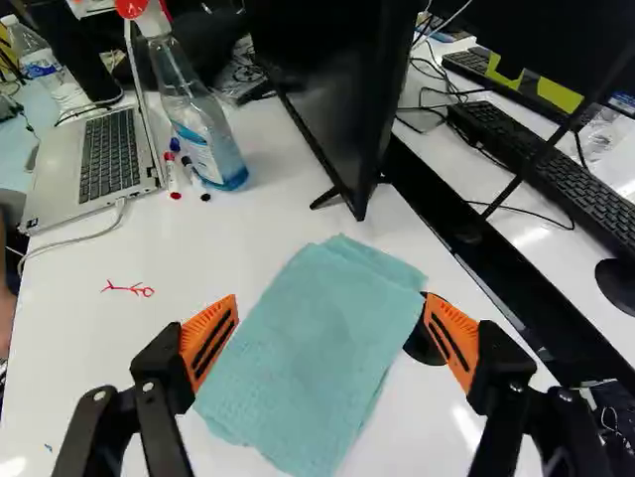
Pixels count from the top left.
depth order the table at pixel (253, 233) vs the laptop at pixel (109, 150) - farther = laptop
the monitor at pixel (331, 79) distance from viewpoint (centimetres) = 26.4
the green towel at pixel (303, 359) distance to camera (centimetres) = 27.0
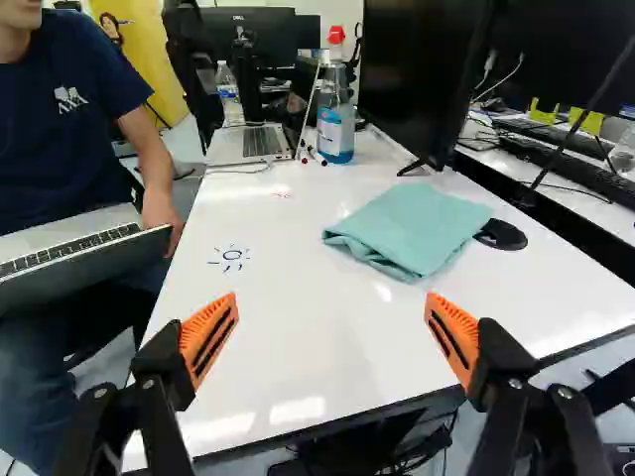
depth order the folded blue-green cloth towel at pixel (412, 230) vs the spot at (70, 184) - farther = spot at (70, 184)
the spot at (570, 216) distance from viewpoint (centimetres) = 43.2
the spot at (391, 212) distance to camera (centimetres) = 41.5
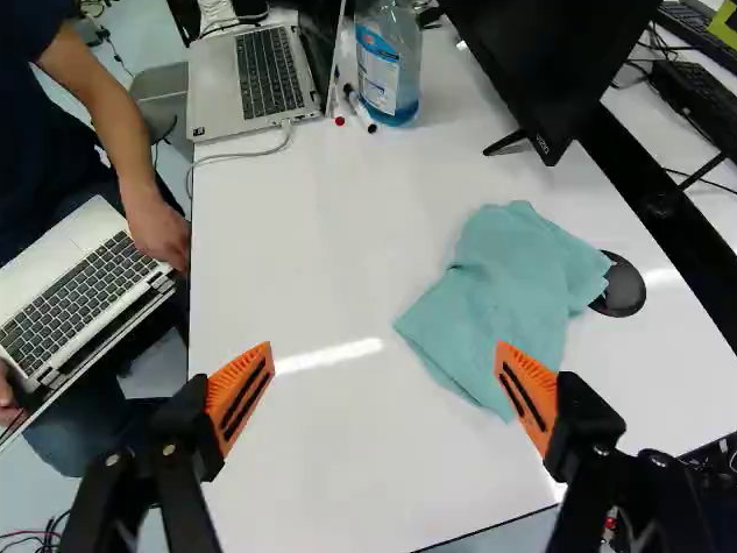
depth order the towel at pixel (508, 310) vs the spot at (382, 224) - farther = spot at (382, 224)
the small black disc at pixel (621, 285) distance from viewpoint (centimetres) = 32.4
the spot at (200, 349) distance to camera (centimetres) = 32.5
